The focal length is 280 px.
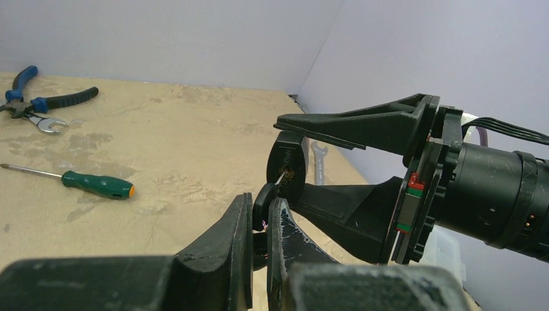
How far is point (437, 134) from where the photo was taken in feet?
0.580

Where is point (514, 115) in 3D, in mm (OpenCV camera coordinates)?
(407, -74, 475)

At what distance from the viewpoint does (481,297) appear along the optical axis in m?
0.546

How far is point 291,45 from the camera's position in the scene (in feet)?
2.508

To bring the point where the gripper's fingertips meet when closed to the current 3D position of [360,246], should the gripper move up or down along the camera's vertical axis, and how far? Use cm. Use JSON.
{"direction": "down", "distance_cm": 3.1}

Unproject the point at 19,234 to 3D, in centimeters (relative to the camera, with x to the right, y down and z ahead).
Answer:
(-29.0, 8.6, 30.8)

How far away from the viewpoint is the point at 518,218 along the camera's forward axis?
0.146 meters

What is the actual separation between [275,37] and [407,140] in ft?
2.149

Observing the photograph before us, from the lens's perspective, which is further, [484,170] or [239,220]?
[484,170]

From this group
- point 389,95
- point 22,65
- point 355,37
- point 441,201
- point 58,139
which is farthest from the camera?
point 355,37

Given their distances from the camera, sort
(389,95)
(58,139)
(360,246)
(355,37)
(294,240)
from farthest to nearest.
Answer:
1. (355,37)
2. (389,95)
3. (58,139)
4. (360,246)
5. (294,240)

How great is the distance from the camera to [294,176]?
0.175 metres

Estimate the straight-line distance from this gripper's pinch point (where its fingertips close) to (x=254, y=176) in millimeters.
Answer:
385

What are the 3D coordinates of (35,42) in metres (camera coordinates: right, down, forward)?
(-0.423, -0.200, 0.478)

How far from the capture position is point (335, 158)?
69.3cm

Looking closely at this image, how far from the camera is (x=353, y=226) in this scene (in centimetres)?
17.5

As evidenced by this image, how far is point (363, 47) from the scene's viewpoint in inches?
27.85

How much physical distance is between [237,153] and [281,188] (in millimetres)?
393

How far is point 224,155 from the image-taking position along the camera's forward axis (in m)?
0.542

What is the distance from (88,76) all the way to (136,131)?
0.183 m

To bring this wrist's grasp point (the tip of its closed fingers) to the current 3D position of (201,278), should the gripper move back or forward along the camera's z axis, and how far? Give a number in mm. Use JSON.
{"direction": "back", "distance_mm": 107}

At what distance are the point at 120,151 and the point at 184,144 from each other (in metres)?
0.109

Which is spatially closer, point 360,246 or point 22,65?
point 360,246

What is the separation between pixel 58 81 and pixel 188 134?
0.255 metres

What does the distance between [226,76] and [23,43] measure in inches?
15.45

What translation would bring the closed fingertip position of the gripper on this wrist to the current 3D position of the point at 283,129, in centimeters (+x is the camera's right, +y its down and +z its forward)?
(1.1, -4.2, 3.1)

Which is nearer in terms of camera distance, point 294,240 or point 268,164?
point 294,240
